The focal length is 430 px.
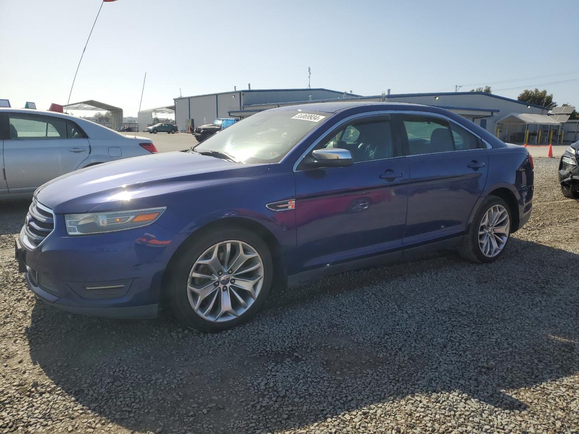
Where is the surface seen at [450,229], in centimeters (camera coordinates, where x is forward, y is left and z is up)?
(435, -162, -13)

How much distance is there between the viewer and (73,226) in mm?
2789

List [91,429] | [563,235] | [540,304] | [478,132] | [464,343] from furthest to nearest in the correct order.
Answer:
[563,235] → [478,132] → [540,304] → [464,343] → [91,429]

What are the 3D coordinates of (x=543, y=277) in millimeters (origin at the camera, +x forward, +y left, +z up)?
(4352, -2558, -607)

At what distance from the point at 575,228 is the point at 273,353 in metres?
5.37

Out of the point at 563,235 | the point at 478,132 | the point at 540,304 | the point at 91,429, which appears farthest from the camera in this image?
the point at 563,235

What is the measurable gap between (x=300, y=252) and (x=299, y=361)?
2.86 ft

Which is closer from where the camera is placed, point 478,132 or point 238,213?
point 238,213

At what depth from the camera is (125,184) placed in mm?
2994

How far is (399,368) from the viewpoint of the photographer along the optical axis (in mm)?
2734

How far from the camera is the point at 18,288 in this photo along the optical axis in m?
3.79

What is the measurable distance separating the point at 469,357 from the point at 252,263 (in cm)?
162

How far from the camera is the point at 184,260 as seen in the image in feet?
9.52

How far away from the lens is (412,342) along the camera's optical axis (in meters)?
3.05

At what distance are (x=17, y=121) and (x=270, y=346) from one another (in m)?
5.66

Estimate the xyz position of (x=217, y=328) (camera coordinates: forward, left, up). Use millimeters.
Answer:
(3119, 520, -804)

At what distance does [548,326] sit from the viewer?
10.9 feet

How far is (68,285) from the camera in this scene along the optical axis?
2762 mm

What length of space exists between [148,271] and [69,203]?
70 cm

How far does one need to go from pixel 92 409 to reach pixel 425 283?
3022mm

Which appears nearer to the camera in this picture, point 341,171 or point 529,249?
point 341,171

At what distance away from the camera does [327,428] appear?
2193mm

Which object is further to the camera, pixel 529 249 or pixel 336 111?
pixel 529 249
